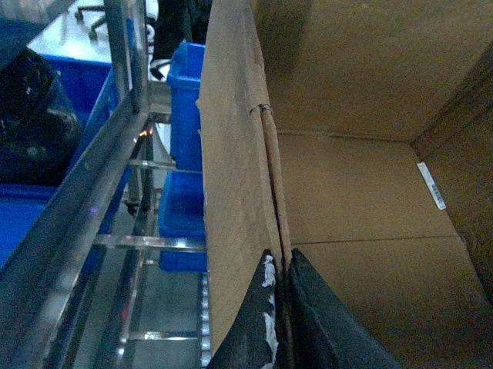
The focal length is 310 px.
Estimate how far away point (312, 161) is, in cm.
37.3
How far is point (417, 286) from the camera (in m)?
0.32
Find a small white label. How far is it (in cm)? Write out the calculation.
Pixel: (427, 176)
Edges: (420, 162), (443, 209)
Span in the image = sqrt((443 - 420)^2 + (209 - 162)^2) = 52 px
Physical span: about 6.9 cm
Depth = focal length * physical span / span in the image = 310 * 6.9 / 52 = 41.1 cm
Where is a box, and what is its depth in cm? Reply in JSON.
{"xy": [375, 88], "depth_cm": 33.4}
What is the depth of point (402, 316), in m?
0.29
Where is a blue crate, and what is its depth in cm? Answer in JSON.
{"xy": [179, 80], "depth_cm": 48.5}
